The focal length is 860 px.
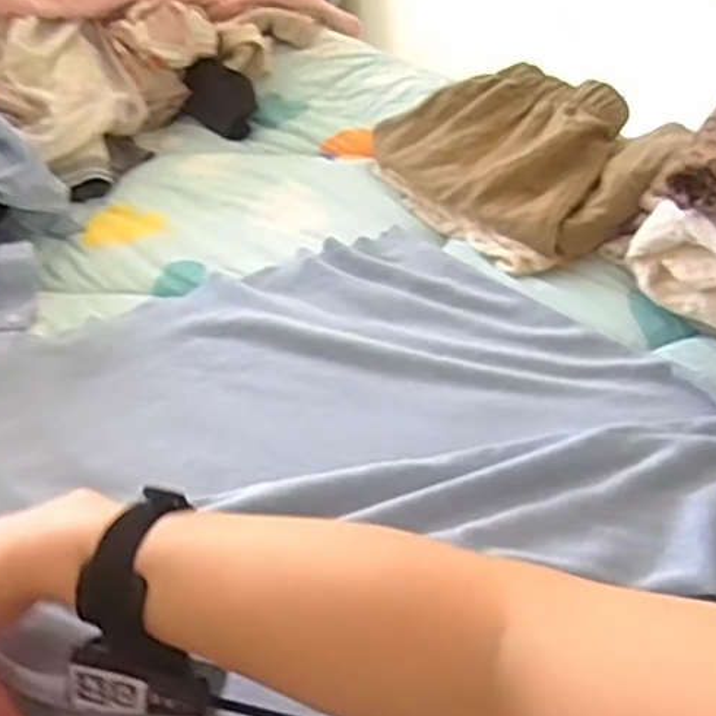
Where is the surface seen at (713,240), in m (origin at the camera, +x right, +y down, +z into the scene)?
(0.271, -0.090, 0.653)

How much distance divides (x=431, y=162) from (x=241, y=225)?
20.2 cm

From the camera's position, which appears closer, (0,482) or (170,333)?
(0,482)

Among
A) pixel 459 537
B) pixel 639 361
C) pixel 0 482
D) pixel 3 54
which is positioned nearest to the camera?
pixel 459 537

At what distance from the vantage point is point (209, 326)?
70.0 centimetres

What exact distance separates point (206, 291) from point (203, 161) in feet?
0.912

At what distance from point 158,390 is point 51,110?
0.434 m

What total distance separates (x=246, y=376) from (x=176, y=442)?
0.080 meters

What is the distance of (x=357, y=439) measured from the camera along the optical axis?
608 millimetres

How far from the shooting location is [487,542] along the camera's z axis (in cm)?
49.9

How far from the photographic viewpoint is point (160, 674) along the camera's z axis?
0.395m

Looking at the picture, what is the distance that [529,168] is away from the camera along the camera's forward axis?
31.08 inches

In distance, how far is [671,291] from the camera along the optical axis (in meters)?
0.694

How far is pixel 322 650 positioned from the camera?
332 mm

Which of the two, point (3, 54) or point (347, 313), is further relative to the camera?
point (3, 54)

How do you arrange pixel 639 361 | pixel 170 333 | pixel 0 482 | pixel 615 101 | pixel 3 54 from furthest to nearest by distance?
pixel 3 54, pixel 615 101, pixel 170 333, pixel 639 361, pixel 0 482

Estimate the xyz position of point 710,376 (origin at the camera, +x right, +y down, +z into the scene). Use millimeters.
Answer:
(259, 13, 633)

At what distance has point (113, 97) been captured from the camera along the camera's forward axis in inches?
38.52

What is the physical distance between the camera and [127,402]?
63.8 centimetres

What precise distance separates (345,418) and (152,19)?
0.666 metres

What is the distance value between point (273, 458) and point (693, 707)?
0.375 metres

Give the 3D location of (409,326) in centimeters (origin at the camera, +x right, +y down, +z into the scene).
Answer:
(4.2, -2.6, 69.6)

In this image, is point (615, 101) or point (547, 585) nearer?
point (547, 585)
